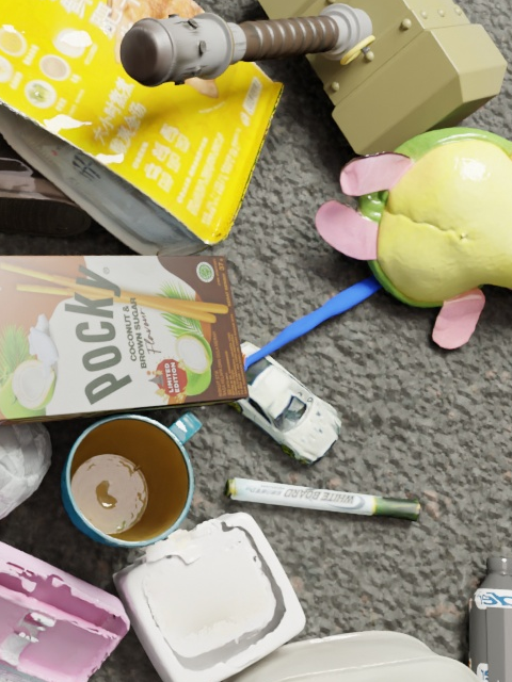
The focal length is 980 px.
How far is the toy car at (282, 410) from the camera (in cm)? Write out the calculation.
Endpoints: (246, 370), (335, 441)
Real size ≈ 8.5 cm
Size in the image = sqrt((335 - 246)^2 + (441 - 370)^2) = 114 px
Depth = focal length * real size / size in the image = 980 * 8.5 / 114 = 73.1 cm
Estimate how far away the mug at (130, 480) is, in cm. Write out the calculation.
Endpoints: (61, 483), (195, 483)
Real size ≈ 9.2 cm
Size in the image = 195 - 61 = 134 px
Depth = focal length * real size / size in the image = 980 * 9.2 / 134 = 67.3 cm
